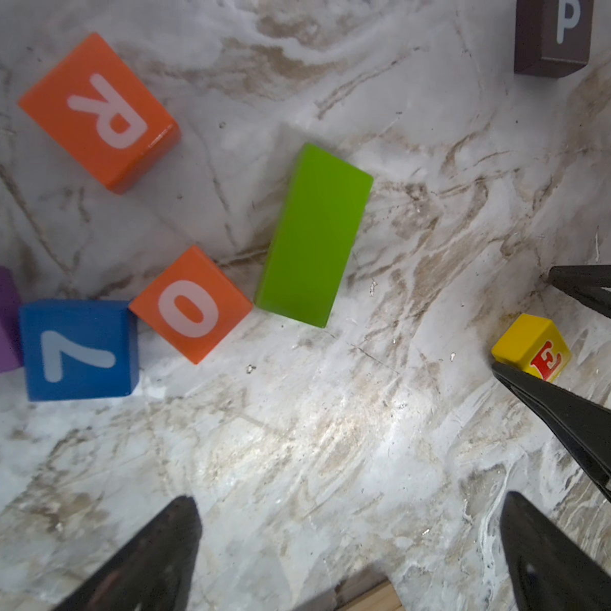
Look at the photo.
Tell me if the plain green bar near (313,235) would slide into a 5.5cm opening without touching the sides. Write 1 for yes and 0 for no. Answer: 1
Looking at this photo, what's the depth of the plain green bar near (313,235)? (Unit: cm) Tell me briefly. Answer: Close to 13.0cm.
